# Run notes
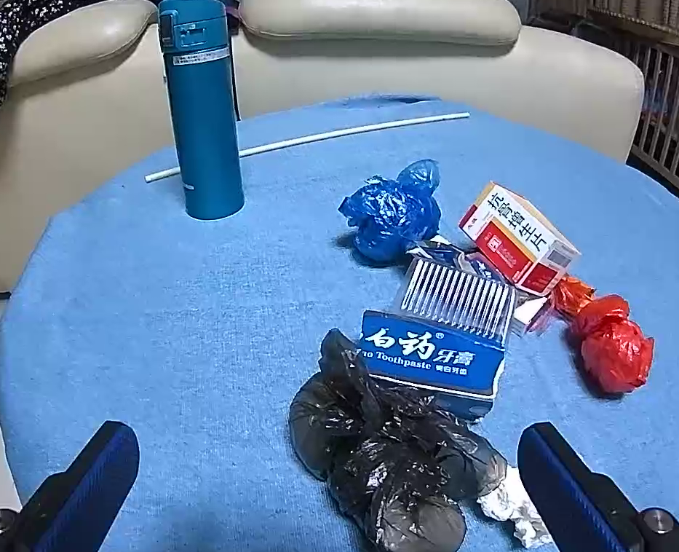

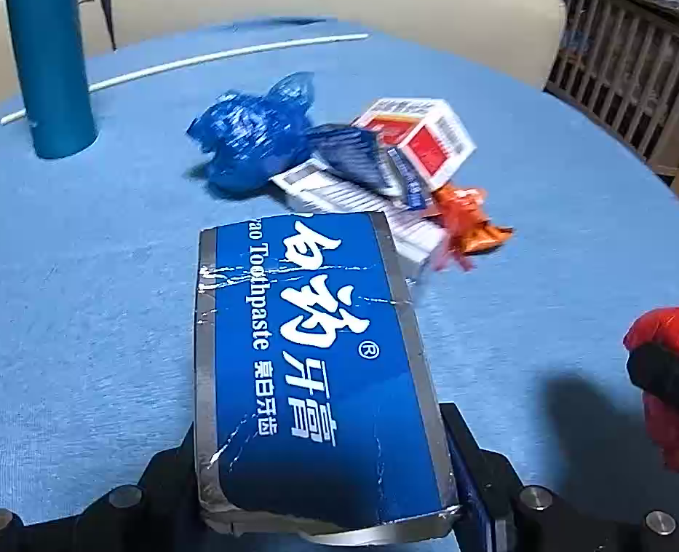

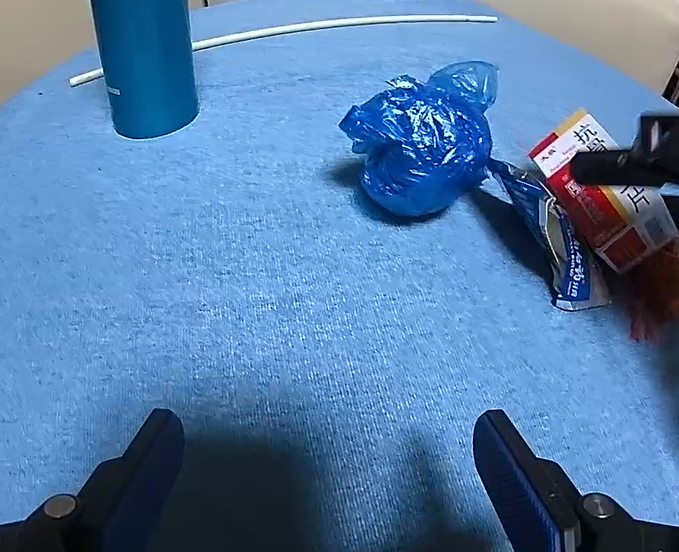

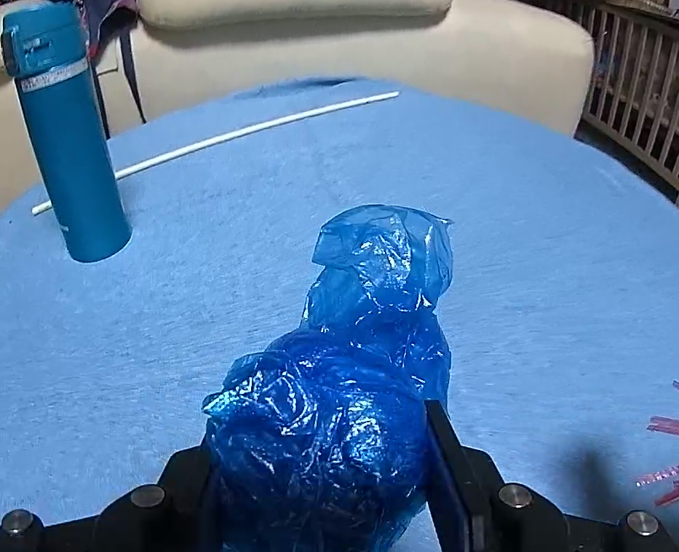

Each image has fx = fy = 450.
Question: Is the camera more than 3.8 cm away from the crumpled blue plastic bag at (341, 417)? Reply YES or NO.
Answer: YES

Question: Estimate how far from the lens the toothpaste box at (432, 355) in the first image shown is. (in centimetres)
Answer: About 25.3 cm

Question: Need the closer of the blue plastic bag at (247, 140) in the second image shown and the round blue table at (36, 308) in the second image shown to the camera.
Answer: The round blue table

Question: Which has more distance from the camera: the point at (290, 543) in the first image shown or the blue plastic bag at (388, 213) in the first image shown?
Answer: The blue plastic bag at (388, 213) in the first image shown

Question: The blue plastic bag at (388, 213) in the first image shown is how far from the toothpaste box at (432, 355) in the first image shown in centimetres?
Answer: About 14.6 cm

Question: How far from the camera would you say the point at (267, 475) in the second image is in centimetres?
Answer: About 8.1 cm

